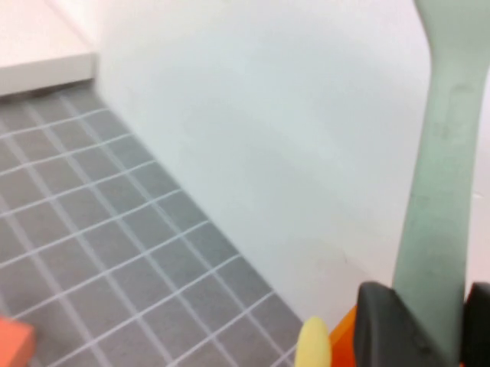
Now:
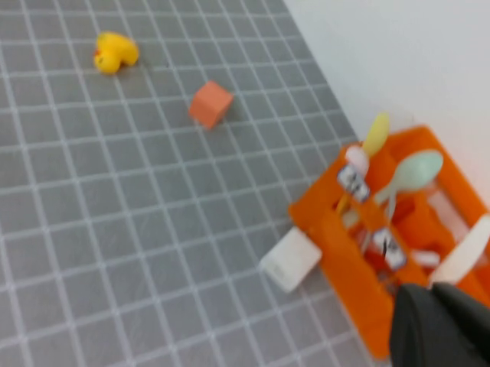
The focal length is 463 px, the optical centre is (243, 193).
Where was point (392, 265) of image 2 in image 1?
out of view
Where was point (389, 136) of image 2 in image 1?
[327, 344]
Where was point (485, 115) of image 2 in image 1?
[471, 257]
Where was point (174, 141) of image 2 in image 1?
out of view
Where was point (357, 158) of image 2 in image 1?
out of view
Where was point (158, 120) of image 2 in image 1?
out of view
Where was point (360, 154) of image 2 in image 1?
out of view
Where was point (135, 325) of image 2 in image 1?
out of view
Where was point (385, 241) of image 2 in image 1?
out of view
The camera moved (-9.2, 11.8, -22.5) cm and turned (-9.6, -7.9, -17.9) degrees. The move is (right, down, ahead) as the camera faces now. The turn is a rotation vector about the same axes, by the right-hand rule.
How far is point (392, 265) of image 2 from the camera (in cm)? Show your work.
Match in image 1: out of view, so can't triangulate
Depth by eye ≈ 43.6 cm
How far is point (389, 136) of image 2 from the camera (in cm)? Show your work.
Match in image 1: (327, 344)
Lens distortion: small
With the camera's turn undone = (327, 344) rotated by (9.6, 7.9, 17.9) degrees = (350, 294)
Parallax in y = 294 − 136 = 158 px
Pixels from centre = 294 − 193 = 101 px
Depth = (focal length × move down − pixels from centre × move ahead) / parallax = (463 × 11.8 − 101 × (-22.5)) / 158 = (5463.4 − (-2272.5)) / 158 = 7735.9 / 158 = 49.0 cm
